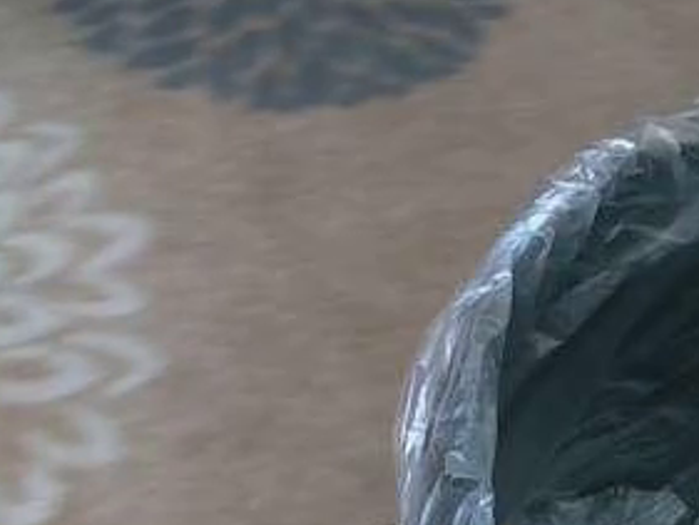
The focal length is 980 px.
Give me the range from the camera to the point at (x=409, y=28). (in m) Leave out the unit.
0.755
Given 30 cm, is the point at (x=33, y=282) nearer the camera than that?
No
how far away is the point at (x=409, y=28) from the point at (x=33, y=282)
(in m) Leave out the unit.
0.344
